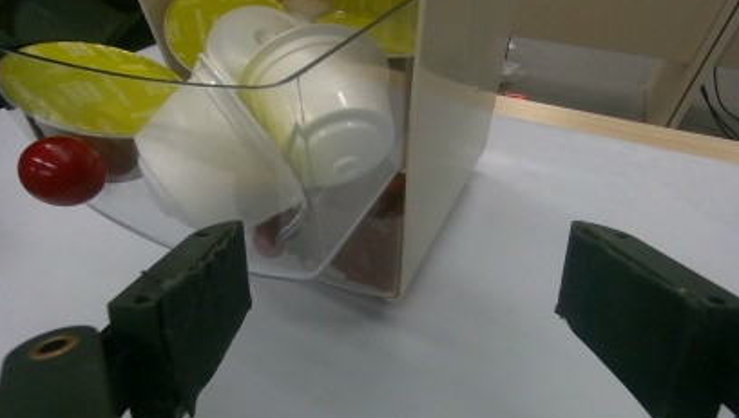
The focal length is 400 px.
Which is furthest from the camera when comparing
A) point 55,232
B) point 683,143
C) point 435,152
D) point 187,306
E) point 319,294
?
point 683,143

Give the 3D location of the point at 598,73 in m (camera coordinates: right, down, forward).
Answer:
(1.139, -0.676, 1.951)

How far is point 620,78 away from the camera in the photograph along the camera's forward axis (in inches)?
75.01

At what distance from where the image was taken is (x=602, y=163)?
0.321 metres

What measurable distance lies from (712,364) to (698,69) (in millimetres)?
1685

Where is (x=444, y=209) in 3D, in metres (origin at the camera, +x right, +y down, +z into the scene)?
(0.044, 0.000, 0.233)

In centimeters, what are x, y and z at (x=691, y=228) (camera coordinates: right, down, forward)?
(22.0, 1.4, 26.8)

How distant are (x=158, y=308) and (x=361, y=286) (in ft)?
0.495

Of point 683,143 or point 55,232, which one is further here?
point 683,143

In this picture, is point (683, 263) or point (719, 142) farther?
point (719, 142)

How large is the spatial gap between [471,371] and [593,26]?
154.0cm

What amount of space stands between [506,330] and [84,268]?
261 mm

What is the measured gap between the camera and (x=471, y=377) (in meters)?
0.195

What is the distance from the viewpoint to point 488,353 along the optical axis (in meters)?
0.204

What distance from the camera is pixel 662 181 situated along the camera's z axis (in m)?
0.304

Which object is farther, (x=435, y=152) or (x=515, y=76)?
(x=515, y=76)

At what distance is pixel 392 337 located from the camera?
0.212 metres

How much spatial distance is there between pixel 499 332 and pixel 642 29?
5.011ft

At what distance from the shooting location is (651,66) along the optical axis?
6.524 ft

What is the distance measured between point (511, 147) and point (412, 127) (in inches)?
9.10

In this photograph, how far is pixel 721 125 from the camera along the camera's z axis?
154.6cm

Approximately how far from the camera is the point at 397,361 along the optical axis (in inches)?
7.95

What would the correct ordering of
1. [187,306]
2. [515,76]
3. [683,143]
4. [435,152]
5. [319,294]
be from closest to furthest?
1. [187,306]
2. [435,152]
3. [319,294]
4. [683,143]
5. [515,76]
